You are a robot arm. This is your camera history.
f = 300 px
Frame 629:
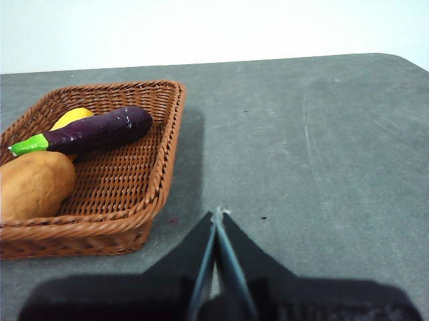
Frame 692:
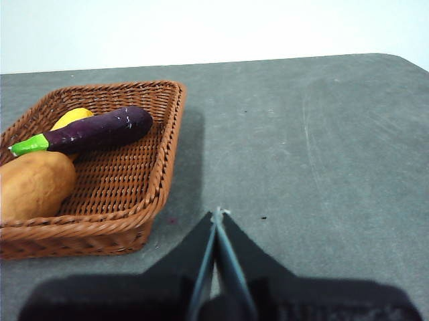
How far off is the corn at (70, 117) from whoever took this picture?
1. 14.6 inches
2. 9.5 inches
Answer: 1. 14.6 inches
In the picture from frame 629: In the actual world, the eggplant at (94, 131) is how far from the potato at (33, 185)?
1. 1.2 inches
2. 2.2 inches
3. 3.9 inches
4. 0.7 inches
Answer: 3. 3.9 inches
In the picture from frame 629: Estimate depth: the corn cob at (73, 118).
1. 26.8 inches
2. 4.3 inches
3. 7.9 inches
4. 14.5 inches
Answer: 4. 14.5 inches
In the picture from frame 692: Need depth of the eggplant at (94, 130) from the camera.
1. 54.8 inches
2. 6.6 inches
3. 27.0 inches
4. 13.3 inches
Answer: 4. 13.3 inches
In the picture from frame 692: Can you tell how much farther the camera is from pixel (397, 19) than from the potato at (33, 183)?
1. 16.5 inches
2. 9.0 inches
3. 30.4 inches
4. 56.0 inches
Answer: 1. 16.5 inches
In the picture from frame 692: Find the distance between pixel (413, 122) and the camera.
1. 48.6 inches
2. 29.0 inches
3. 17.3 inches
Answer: 3. 17.3 inches
